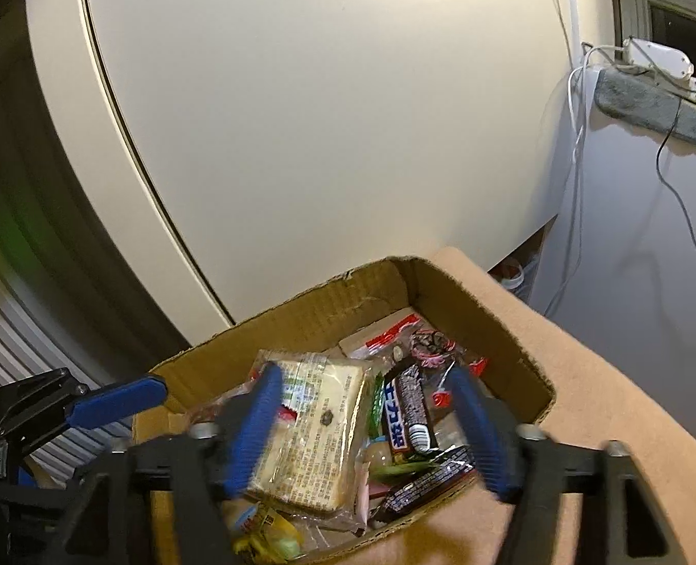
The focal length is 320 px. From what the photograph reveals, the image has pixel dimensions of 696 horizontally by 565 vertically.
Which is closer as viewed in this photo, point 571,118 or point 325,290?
point 325,290

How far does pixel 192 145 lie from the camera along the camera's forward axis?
17.5cm

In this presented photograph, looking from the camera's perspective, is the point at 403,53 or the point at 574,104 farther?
the point at 574,104

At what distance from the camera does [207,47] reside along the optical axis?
0.144 m

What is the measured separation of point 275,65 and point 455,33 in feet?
0.618

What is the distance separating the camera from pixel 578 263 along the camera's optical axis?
0.562m

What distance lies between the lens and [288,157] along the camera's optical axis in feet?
0.719

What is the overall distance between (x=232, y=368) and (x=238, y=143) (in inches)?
6.86

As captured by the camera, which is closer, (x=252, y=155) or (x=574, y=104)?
(x=252, y=155)

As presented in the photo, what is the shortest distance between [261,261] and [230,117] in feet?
0.387

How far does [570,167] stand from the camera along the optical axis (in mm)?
471

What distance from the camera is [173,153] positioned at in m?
0.171

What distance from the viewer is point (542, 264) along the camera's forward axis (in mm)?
660

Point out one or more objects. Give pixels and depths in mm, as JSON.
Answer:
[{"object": "cracker pack", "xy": [316, 436], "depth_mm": 180}, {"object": "shallow cardboard box", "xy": [311, 303], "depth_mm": 248}, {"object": "dark chocolate bar", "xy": [406, 410], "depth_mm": 180}]

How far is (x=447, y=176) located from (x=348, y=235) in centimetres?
13.5

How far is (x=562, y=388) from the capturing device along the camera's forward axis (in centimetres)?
19.4

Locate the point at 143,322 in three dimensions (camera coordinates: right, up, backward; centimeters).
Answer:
(-26.6, -5.0, -34.8)

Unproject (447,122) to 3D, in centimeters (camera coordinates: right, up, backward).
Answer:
(10.0, 16.5, -28.4)
